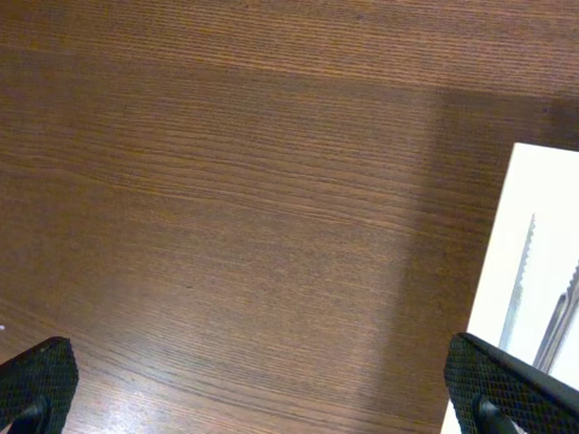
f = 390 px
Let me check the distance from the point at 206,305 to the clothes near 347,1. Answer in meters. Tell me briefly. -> I can't see the clothes here.
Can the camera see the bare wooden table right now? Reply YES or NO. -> YES
